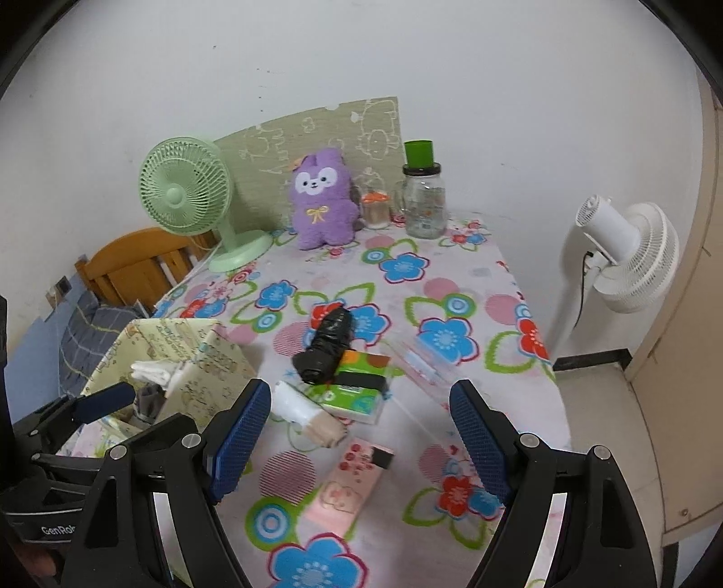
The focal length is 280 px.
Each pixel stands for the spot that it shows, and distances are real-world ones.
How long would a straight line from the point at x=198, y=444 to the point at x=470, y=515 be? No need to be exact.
Roughly 22 centimetres.
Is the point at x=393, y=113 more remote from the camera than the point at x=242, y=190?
No.
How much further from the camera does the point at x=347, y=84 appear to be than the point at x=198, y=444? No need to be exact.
Roughly 38 centimetres.
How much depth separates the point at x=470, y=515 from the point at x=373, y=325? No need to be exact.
Roughly 19 centimetres.
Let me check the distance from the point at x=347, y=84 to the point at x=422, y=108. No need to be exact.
Roughly 17 centimetres.
